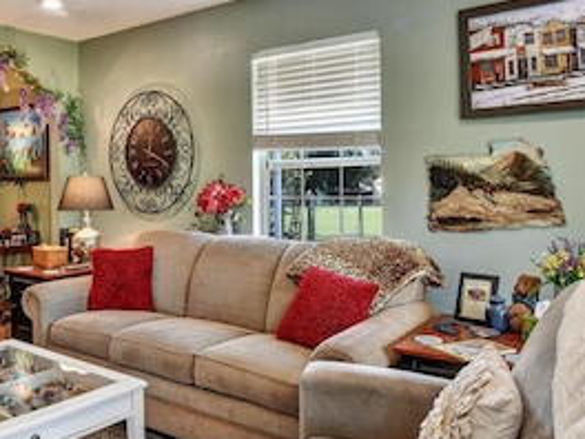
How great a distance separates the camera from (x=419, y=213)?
3305 millimetres

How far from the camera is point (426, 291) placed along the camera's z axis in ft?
10.2

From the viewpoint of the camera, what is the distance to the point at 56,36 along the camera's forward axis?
15.3ft

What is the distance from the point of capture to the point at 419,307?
114 inches

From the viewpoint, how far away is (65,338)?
10.3 feet

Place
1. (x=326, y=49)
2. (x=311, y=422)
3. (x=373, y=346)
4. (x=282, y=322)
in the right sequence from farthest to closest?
(x=326, y=49) > (x=282, y=322) > (x=373, y=346) > (x=311, y=422)

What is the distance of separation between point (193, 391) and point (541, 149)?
6.77ft

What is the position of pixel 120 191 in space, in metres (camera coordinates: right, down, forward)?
(-1.47, -0.24, 4.67)

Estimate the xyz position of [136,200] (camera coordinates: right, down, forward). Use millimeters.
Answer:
(-1305, -163, 4578)

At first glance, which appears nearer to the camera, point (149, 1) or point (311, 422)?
point (311, 422)

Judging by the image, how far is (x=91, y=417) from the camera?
2.06 m

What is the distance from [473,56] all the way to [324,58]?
95cm

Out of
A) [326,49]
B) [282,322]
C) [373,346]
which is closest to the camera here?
[373,346]

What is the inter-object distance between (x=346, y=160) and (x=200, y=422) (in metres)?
1.82

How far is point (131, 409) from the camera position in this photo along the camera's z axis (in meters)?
2.19

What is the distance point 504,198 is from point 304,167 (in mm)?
1296

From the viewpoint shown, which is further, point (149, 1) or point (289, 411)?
point (149, 1)

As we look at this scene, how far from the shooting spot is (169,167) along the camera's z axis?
14.2 feet

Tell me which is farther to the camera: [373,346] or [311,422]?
[373,346]

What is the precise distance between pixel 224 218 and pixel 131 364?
1324 millimetres

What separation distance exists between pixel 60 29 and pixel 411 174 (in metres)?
3.13

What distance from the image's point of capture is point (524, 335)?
99.8 inches

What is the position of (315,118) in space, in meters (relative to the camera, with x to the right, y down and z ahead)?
(0.13, -0.66, 3.68)
